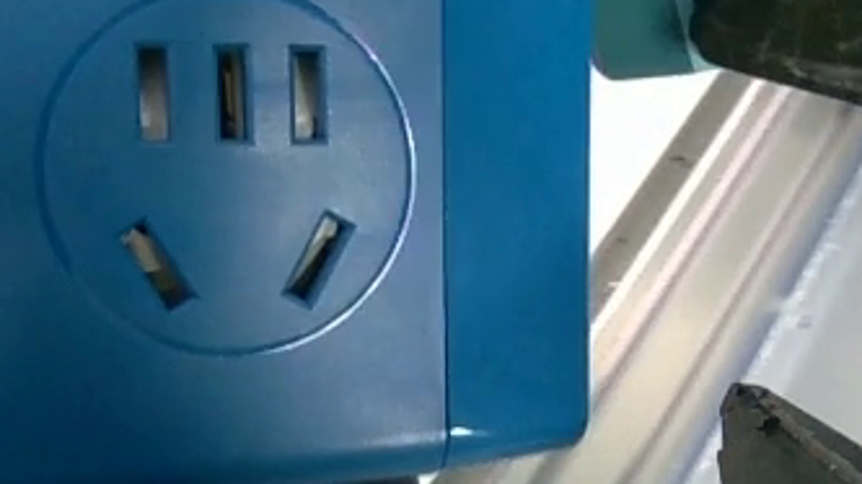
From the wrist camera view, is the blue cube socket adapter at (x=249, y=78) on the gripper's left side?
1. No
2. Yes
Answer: 2. Yes
